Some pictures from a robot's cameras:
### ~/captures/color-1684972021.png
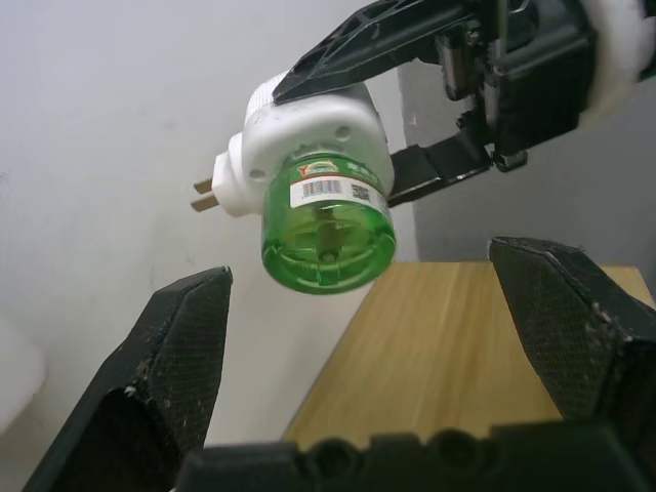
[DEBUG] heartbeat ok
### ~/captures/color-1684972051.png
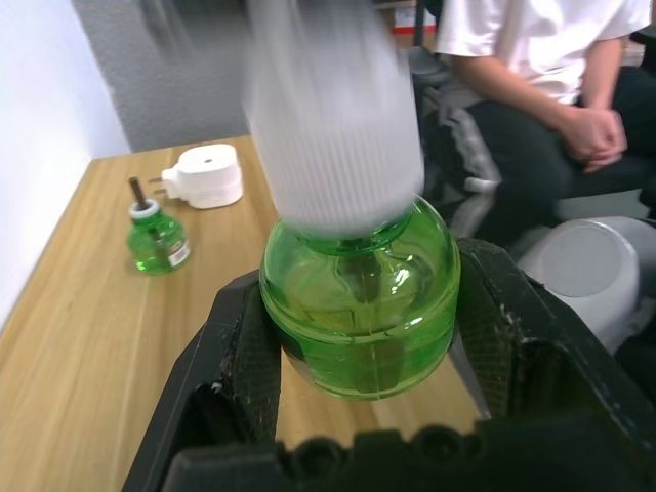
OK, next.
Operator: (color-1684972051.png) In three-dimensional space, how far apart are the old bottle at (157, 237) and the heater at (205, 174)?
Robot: 8.7 cm
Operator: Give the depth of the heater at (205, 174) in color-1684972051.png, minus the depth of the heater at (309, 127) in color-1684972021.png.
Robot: 24.4 cm
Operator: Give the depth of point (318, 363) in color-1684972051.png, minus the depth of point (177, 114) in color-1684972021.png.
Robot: -18.8 cm
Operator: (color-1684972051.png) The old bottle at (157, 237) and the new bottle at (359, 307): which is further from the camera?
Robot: the old bottle
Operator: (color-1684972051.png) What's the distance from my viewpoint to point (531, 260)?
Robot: 32.2 cm
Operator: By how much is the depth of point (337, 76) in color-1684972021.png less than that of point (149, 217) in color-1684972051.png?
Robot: 17.9 cm
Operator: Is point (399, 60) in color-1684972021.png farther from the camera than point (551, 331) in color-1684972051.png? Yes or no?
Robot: yes
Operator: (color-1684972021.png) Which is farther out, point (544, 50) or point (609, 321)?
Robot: point (544, 50)
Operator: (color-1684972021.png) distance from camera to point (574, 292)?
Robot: 7.1 cm
